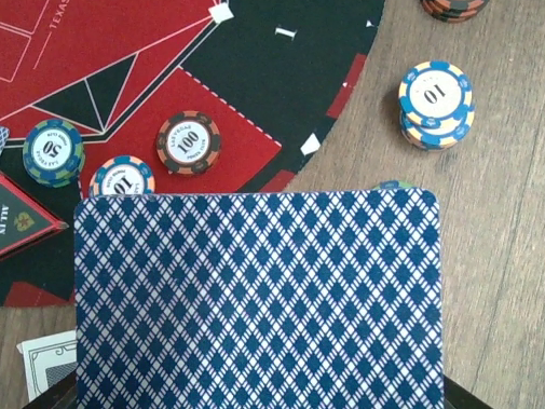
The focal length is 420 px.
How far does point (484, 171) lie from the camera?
256mm

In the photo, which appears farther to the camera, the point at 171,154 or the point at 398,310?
the point at 171,154

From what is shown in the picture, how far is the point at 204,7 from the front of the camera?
28.4 centimetres

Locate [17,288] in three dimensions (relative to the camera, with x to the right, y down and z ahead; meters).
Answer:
(-0.166, 0.055, 0.263)

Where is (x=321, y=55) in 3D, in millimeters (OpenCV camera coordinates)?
(30, -93, 272)

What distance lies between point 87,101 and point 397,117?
201 millimetres

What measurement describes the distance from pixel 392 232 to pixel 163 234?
0.124 ft

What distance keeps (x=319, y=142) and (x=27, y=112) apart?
19.9 cm

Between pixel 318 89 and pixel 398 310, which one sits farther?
pixel 318 89

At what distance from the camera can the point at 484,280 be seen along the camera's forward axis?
245 mm

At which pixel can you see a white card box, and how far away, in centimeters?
[46,364], 23.6 centimeters

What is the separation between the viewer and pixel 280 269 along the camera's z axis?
69 mm

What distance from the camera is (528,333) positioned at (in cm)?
23.9

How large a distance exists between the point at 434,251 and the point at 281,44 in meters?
0.235

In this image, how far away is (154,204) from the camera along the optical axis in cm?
7.2

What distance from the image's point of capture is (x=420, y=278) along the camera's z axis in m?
0.067

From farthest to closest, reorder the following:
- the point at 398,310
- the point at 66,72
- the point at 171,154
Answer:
the point at 66,72
the point at 171,154
the point at 398,310

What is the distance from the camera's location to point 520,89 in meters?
0.262
